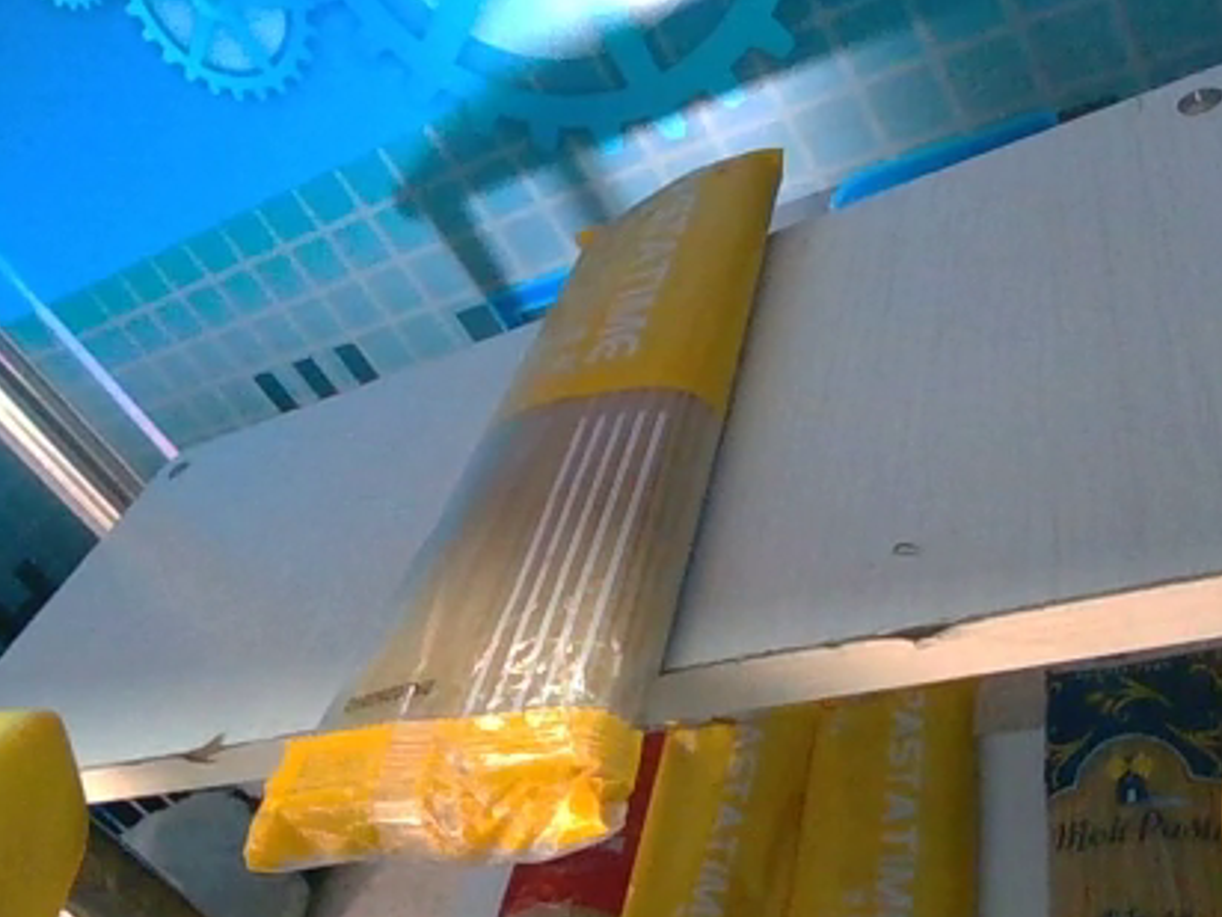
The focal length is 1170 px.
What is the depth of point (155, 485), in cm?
55.8
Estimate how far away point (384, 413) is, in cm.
47.4
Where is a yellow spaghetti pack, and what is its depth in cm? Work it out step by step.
Location: (882, 912)
Endpoints: (800, 857), (978, 864)
Size in pixels = √((978 − 800)² + (864 − 857)²) = 178 px
Real size ≈ 7.6 cm
Depth = focal length × real size ÷ size in pixels = 1170 × 7.6 ÷ 178 = 50.0 cm
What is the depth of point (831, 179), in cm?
56.2
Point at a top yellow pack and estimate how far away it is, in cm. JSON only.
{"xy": [481, 743], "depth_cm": 23.1}
